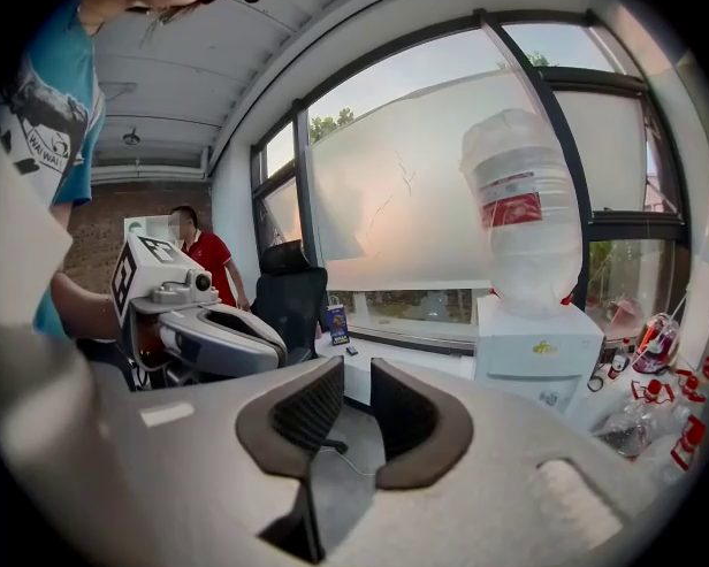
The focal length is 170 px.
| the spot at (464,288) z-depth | 866 mm |
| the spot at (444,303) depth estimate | 976 mm |
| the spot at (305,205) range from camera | 1289 mm |
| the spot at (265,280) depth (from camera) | 1040 mm |
